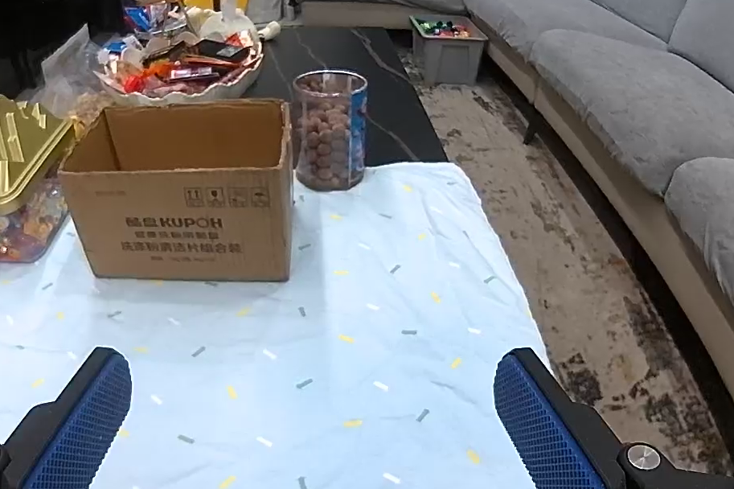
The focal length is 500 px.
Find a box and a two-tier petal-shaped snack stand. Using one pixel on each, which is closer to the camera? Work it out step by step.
Box: at (181, 195), depth ≈ 47.0 cm
Two-tier petal-shaped snack stand: at (177, 42), depth ≈ 89.0 cm
Depths: 47.0 < 89.0
Answer: box
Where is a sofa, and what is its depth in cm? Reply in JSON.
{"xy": [707, 90], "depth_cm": 100.8}
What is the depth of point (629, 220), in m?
0.994
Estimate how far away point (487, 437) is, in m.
0.385
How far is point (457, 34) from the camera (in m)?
1.888
